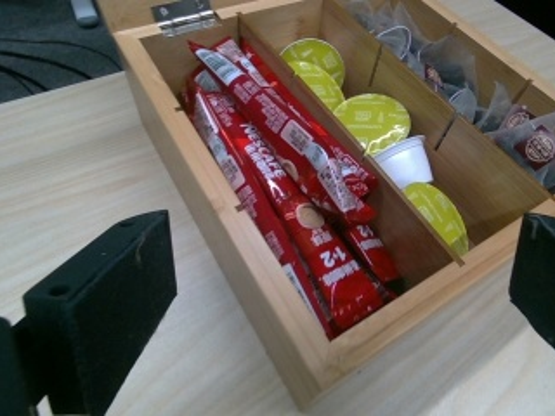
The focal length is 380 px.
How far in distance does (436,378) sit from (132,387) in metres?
0.160

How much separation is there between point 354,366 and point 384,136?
150 mm

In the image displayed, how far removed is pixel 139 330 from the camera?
0.271ft

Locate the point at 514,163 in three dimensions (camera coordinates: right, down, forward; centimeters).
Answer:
(12.6, -2.4, 18.9)

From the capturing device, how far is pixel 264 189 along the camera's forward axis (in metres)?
0.183

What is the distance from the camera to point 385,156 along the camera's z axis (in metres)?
0.215

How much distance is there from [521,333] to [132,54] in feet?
0.926

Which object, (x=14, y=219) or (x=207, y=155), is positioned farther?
(x=14, y=219)

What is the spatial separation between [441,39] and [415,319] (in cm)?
22.5

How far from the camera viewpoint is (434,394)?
0.637 ft

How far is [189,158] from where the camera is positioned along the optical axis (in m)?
0.182

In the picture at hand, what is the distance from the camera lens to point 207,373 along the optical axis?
0.200 meters

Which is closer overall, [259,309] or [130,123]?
[259,309]

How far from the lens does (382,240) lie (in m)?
0.199

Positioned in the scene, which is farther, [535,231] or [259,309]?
[259,309]

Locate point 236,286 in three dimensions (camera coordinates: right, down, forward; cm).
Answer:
(-2.1, 4.2, 20.2)

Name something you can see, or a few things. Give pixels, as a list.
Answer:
- honey-brown box (228,252)

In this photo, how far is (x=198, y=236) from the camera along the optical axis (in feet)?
0.802
